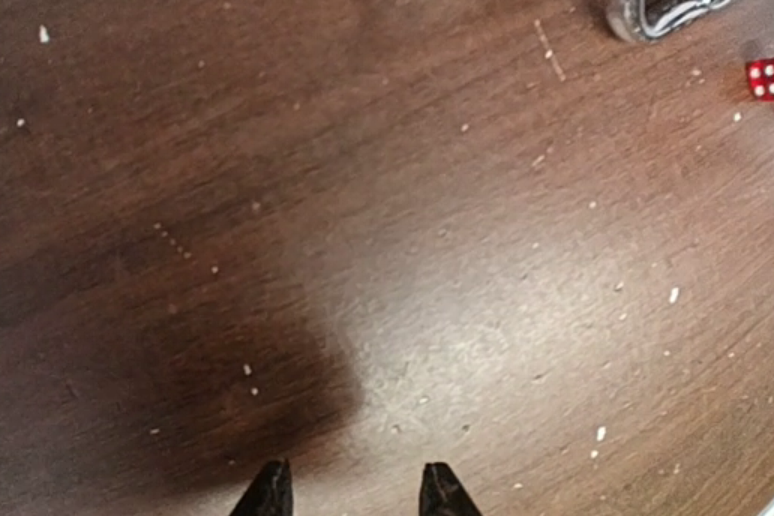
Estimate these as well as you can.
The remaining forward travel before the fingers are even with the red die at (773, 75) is 85 mm.
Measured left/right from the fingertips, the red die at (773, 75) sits 155 mm to the right.
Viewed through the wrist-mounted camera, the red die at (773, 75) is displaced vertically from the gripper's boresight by 81 mm up.
